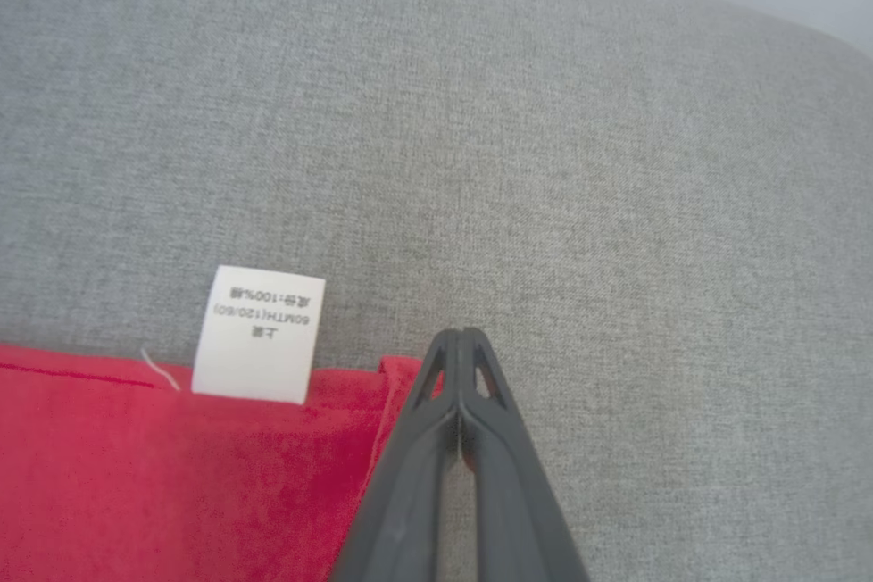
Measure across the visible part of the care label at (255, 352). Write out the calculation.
Actual size ≈ 3.5 cm
Edge pixels: (248, 397), (268, 271)
Size in pixels = √((268 − 248)² + (397 − 271)²) = 128 px
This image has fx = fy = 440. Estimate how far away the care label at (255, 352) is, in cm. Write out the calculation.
Depth = focal length × actual size ÷ size in pixels = 440 × 3.5 ÷ 128 = 12.0 cm
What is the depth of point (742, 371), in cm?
15.4
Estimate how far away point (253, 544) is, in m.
0.107
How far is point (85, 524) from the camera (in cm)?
10.0
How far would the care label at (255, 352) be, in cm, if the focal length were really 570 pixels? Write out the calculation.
Depth = focal length × actual size ÷ size in pixels = 570 × 3.5 ÷ 128 = 15.6 cm
